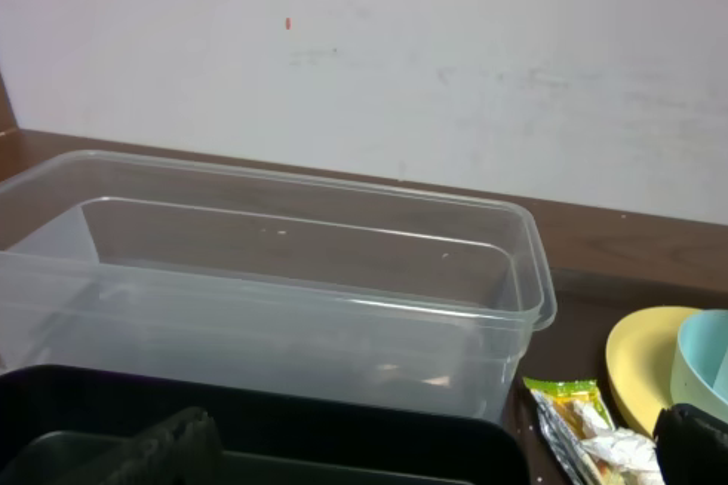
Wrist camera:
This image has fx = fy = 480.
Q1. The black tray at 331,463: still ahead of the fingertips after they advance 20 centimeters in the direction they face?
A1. no

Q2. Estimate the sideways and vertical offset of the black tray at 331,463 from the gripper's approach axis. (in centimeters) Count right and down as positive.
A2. -5.6, 14.2

